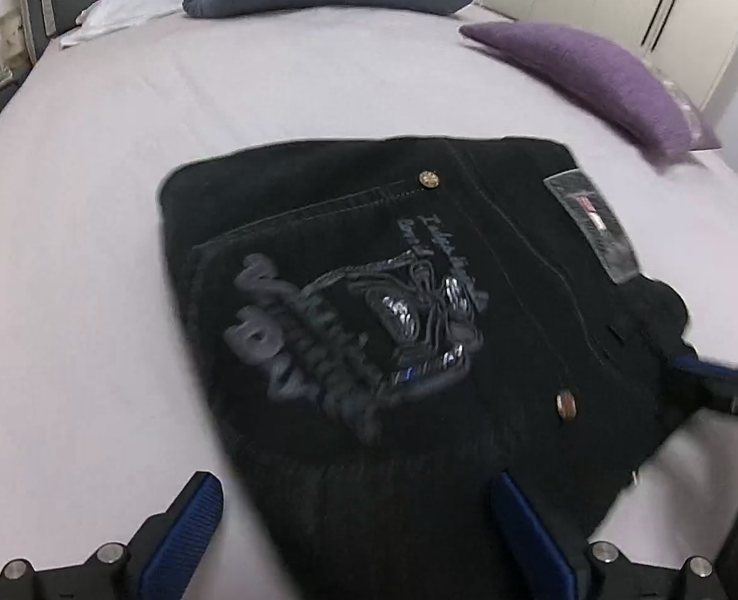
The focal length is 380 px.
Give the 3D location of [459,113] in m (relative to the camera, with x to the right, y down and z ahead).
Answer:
(0.101, -0.212, 0.388)

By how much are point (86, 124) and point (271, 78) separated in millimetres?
233

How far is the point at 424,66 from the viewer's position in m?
0.484

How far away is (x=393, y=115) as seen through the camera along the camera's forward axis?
1.175 feet

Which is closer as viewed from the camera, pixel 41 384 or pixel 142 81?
pixel 41 384

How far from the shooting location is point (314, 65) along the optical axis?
1.441 feet

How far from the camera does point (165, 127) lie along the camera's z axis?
320mm

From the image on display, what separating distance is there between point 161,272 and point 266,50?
1.511ft

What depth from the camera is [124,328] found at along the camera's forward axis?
0.178 m

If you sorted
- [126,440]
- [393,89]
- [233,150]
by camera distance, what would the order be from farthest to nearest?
[393,89] → [233,150] → [126,440]

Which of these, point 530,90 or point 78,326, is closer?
point 78,326

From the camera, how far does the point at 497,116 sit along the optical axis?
0.407m

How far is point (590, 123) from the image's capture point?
0.474 m

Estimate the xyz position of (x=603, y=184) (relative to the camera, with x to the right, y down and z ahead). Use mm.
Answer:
(257, -138, 354)

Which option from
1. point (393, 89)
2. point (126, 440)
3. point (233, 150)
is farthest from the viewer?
point (393, 89)

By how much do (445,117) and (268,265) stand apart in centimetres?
30.4

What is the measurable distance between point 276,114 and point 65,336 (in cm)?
27.5

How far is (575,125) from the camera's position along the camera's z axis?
0.452m

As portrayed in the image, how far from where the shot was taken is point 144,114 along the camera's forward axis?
341 mm

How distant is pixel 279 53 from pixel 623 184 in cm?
48.6

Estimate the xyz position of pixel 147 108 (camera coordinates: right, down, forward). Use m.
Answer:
(-0.247, -0.233, 0.350)

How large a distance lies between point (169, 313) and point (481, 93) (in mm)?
469

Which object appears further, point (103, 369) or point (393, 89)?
point (393, 89)
